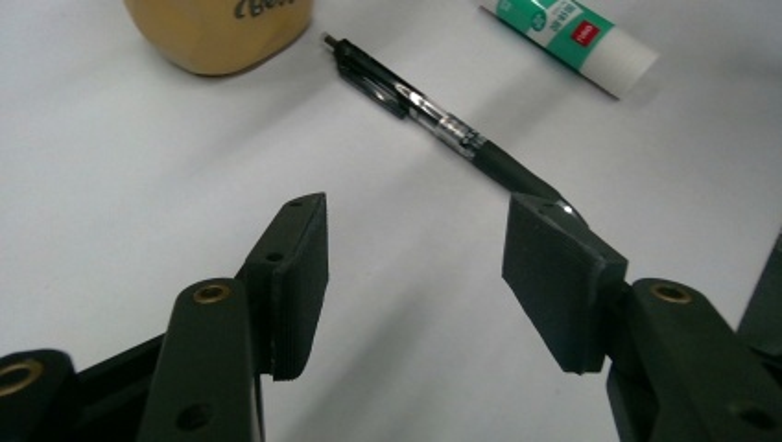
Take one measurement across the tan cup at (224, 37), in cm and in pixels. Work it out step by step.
Actual size: about 6.4 cm
Edges: (146, 37), (296, 37)
Size in pixels = 296 - 146 = 150 px
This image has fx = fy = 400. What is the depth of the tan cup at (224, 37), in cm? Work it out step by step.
Depth = focal length * actual size / size in pixels = 400 * 6.4 / 150 = 17.1 cm
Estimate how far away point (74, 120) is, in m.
0.167
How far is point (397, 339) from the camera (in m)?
0.140
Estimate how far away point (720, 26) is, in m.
0.248
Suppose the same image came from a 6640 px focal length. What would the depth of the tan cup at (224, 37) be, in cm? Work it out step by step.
Depth = focal length * actual size / size in pixels = 6640 * 6.4 / 150 = 283.3 cm
